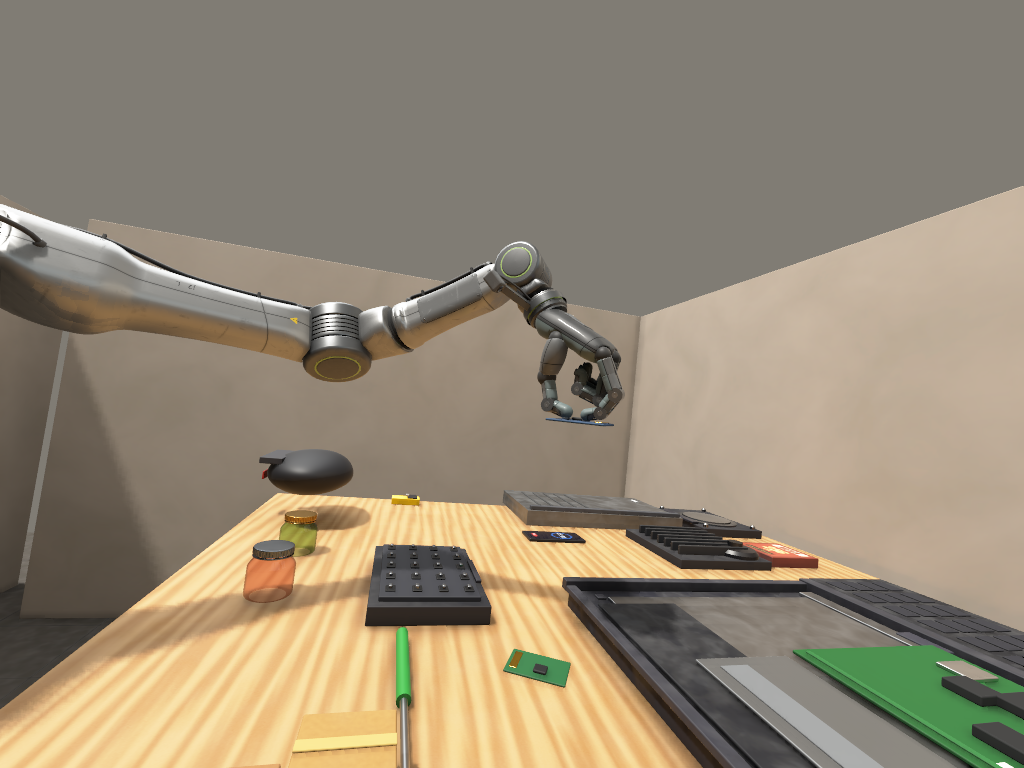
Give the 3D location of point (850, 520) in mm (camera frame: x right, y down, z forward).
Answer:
(987, 398, 1294)

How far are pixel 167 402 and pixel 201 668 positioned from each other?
1924 mm

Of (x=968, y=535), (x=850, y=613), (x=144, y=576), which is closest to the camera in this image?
(x=850, y=613)

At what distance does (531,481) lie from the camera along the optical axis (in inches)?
94.27

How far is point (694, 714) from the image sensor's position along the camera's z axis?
0.45m

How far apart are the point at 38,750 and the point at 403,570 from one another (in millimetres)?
434

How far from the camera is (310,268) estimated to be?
7.065ft

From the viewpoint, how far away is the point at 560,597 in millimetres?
796

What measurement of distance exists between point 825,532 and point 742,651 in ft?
3.32

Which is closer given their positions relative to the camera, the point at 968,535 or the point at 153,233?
the point at 968,535

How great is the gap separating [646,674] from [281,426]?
2.02 m

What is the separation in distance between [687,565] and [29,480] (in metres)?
2.88

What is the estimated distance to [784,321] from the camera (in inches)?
63.23

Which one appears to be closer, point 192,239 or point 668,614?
point 668,614

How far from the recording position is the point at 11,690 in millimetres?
1427

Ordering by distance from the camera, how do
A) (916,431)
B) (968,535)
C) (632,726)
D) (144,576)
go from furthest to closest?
1. (144,576)
2. (916,431)
3. (968,535)
4. (632,726)

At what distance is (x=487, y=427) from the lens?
2345mm

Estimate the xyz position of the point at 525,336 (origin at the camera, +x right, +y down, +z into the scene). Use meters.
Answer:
(0.073, -0.259, 2.415)

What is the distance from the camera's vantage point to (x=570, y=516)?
1.32 metres

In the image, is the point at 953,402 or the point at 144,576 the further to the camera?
the point at 144,576

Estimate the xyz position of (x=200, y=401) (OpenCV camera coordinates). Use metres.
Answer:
(-1.415, 0.079, 2.016)

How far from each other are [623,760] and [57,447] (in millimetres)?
2497

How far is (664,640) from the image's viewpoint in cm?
60.2
